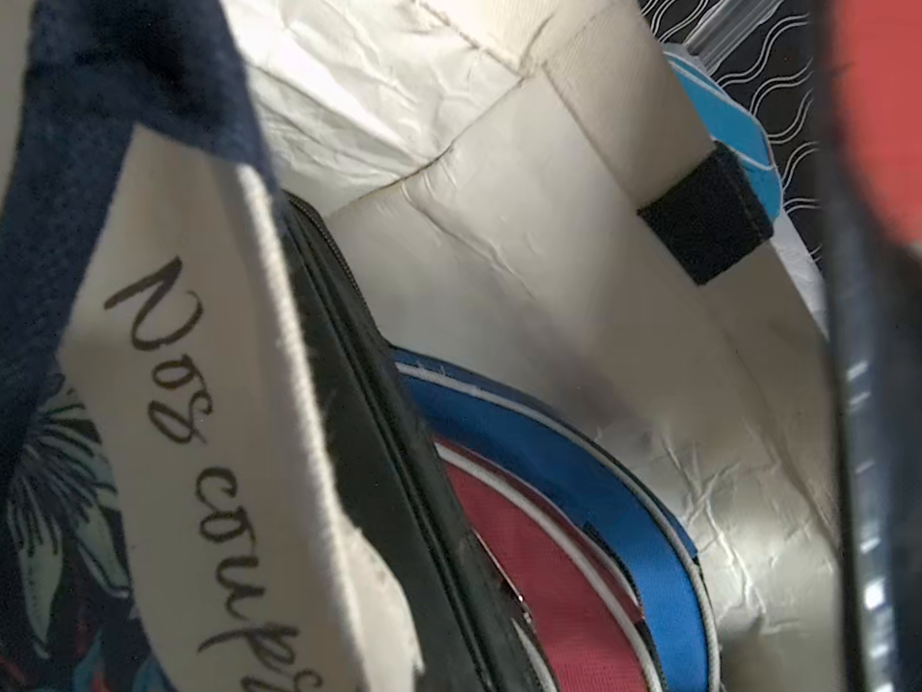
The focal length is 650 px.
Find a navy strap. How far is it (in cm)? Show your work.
Position in the image: (708, 216)
Endpoints: (683, 179), (745, 254)
Apparent span = √((745 - 683)² + (254 - 179)²) = 97 px
Physical span ≈ 2.9 cm
Distance = focal length × physical span / apparent span = 650 × 2.9 / 97 = 19.4 cm
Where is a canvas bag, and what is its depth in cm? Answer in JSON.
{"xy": [470, 103], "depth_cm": 19.4}
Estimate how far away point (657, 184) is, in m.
0.195
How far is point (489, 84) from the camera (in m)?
0.191
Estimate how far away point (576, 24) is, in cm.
18.8
